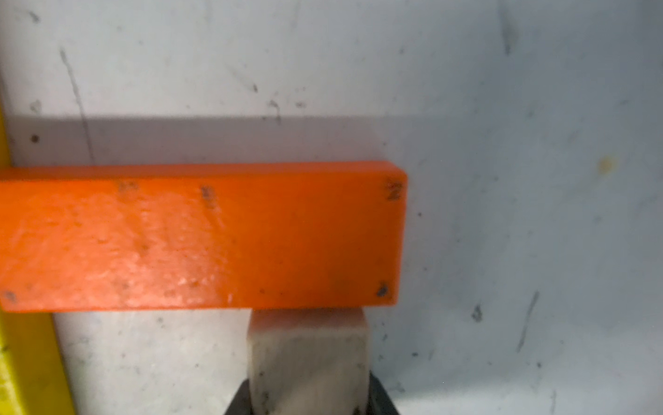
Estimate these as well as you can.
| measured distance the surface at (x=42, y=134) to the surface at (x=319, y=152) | 6.3 centimetres |
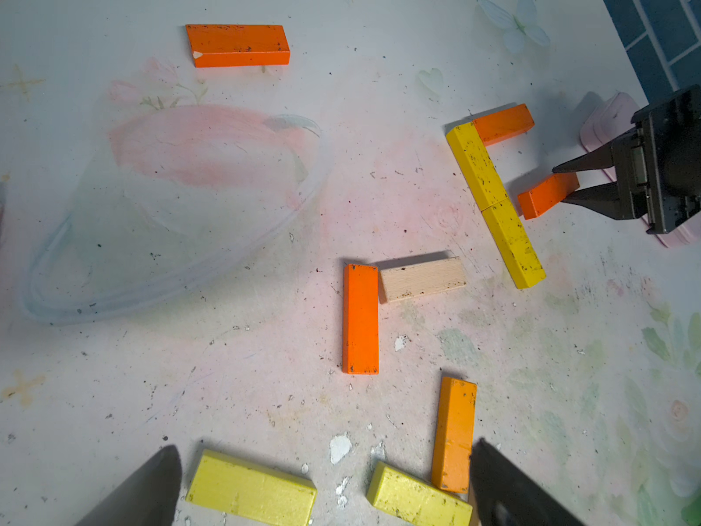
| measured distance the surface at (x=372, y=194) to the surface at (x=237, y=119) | 14.2 centimetres |
